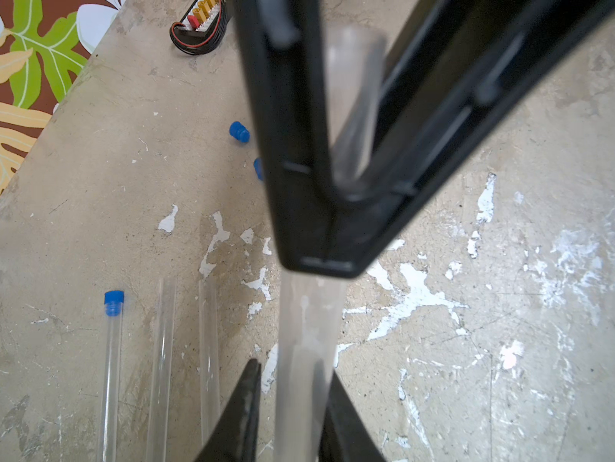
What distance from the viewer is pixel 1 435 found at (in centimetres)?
22.5

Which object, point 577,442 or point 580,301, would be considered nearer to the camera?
point 577,442

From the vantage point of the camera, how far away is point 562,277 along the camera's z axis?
0.617ft

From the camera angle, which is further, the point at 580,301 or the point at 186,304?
the point at 186,304

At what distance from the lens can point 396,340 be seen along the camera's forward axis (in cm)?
19.3

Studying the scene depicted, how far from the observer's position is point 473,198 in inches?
8.52

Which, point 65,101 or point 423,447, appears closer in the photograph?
point 423,447

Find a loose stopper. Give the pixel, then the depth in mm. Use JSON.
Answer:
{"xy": [239, 132], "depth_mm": 275}

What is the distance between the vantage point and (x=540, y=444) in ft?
0.532

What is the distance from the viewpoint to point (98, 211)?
29.6 cm

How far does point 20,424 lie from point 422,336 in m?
0.369

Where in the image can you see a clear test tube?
[305,320]

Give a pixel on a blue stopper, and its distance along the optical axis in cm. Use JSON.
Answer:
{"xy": [113, 302], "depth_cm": 23.5}

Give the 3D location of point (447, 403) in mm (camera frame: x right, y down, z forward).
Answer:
(89, 104, 176)

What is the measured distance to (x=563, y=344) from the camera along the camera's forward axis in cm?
17.6

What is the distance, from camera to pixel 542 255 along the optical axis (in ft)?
0.638

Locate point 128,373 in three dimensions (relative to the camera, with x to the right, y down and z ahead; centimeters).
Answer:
(-16.2, 12.0, 22.2)

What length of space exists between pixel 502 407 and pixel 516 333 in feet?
0.143

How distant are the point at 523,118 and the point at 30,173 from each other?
0.607 metres

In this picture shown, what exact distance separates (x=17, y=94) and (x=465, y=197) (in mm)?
618
